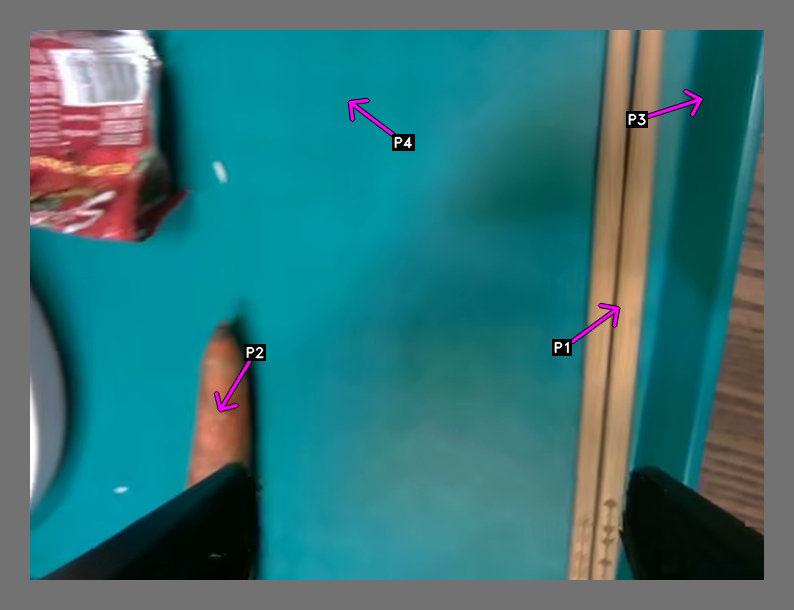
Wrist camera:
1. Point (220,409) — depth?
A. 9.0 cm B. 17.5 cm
B
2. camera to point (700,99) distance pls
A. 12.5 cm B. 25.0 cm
A
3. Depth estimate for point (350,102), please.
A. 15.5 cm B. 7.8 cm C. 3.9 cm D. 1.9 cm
A
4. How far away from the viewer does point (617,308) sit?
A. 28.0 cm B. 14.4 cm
B
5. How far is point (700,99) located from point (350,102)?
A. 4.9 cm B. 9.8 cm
B
